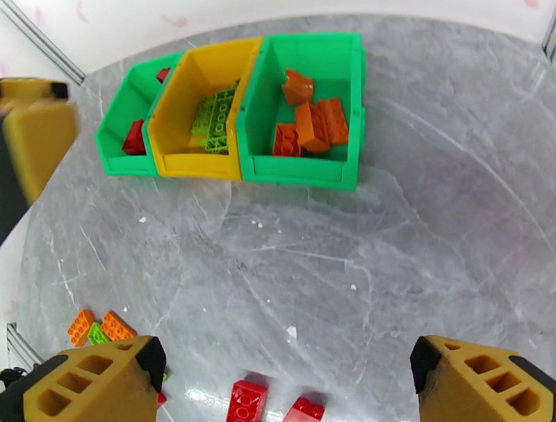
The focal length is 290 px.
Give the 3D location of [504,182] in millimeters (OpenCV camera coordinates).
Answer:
(256, -35, 264)

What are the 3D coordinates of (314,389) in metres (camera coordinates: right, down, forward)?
(0.030, 0.179, 0.253)

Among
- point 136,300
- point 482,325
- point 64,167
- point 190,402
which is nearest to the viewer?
point 482,325

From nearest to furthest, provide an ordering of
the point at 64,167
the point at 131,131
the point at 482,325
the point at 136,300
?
the point at 482,325
the point at 136,300
the point at 131,131
the point at 64,167

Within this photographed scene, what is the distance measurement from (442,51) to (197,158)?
0.39 metres

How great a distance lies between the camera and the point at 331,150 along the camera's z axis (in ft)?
1.07

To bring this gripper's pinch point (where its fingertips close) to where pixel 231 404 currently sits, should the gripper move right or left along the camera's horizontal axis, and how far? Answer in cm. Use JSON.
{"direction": "left", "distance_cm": 5.7}

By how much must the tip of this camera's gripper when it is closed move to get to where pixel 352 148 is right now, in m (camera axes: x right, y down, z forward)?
(0.059, -0.107, 0.166)

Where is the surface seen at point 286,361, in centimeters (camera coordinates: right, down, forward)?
(0.2, 15.2, 27.0)

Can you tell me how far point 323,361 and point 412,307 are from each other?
10.3 cm

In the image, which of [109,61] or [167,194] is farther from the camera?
[109,61]

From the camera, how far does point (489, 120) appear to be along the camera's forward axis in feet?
0.95

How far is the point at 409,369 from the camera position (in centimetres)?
23.6

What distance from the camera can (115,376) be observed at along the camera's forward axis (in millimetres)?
60

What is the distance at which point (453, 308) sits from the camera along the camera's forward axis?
243mm

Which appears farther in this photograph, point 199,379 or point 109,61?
point 109,61

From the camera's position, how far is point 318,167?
281 millimetres

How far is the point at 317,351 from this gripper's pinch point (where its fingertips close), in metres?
0.20

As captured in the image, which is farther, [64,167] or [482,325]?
[64,167]

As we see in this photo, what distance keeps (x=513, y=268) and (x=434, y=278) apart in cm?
10.0

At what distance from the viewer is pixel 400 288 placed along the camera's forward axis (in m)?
0.27

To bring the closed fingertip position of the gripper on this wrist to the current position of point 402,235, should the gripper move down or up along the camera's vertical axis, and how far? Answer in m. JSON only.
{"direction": "up", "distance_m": 0.026}

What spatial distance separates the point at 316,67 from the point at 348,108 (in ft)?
0.23

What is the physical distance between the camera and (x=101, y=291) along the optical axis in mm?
356

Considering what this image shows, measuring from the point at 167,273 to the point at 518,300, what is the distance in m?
0.41

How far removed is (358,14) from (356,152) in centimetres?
33.1

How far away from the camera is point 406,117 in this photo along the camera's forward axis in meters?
0.32
